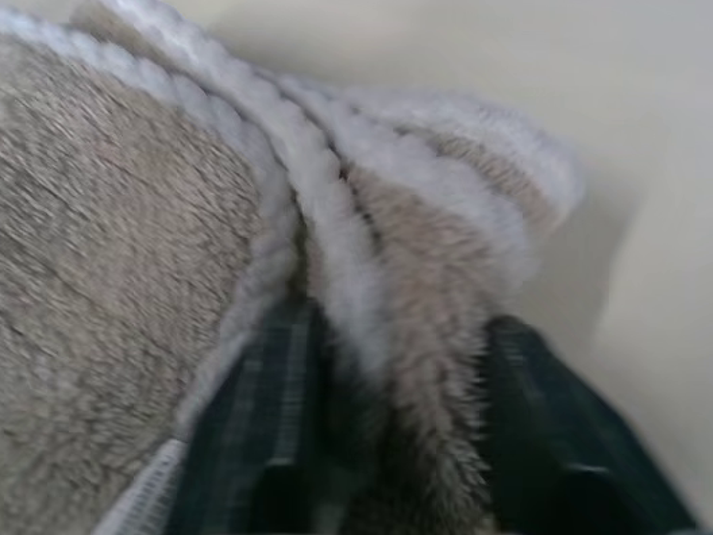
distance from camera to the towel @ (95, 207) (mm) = 100
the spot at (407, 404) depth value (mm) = 75
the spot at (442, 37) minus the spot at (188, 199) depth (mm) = 55
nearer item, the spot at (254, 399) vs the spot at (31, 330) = spot at (254, 399)
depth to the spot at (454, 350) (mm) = 76
